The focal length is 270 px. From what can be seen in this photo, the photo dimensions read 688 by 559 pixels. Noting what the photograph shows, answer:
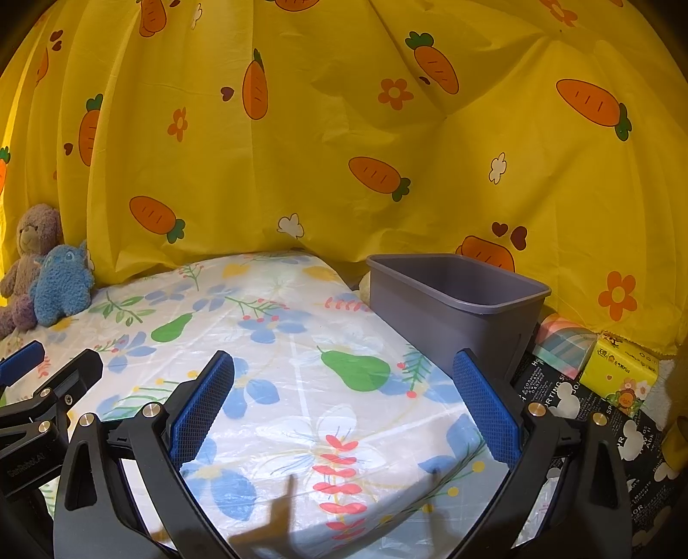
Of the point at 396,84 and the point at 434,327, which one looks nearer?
the point at 434,327

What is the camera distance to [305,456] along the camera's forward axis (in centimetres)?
18.2

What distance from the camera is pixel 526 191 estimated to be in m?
0.40

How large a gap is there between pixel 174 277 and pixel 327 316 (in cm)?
37.6

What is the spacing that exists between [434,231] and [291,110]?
472 mm

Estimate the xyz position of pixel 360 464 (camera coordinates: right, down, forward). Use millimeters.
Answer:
(14, 145, 174)

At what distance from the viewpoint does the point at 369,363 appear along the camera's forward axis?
292 mm

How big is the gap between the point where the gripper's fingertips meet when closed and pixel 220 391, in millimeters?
63

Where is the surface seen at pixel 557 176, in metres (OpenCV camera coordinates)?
(0.395, -0.193, 0.338)

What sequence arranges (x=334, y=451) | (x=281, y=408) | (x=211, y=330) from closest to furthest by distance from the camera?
(x=334, y=451) → (x=281, y=408) → (x=211, y=330)

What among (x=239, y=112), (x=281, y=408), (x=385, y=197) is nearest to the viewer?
(x=281, y=408)

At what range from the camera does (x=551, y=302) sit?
0.41m

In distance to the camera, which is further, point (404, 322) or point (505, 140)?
point (505, 140)

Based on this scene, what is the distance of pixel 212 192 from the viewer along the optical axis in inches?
19.52

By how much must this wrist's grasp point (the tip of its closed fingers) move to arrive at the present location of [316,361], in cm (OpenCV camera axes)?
(-3.1, 5.6, 16.8)

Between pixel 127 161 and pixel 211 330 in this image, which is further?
pixel 127 161

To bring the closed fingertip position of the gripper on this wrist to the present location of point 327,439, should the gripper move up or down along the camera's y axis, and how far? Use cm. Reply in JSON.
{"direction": "down", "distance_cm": 9.9}

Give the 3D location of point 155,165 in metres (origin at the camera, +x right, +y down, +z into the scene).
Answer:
(-0.439, -0.273, 0.467)

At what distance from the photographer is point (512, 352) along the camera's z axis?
311 millimetres

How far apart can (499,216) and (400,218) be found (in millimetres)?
271

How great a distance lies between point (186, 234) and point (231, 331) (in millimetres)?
352

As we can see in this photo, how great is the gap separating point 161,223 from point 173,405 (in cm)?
63.1

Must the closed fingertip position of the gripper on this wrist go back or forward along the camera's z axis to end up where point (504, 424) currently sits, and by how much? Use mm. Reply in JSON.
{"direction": "back", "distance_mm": 68}

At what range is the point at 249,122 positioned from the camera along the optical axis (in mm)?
418

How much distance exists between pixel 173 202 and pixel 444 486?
0.71 metres

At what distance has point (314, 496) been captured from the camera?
147 mm

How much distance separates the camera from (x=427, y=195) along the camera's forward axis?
25.47 inches
